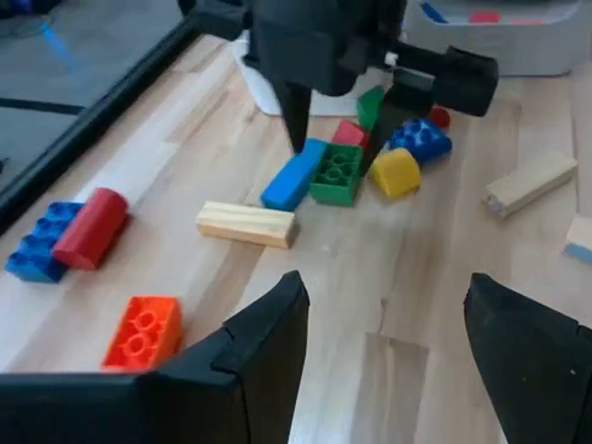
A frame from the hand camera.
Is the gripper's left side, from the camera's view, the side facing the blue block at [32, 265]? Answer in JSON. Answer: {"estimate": "yes"}
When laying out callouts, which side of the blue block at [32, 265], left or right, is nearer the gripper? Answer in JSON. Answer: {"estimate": "right"}
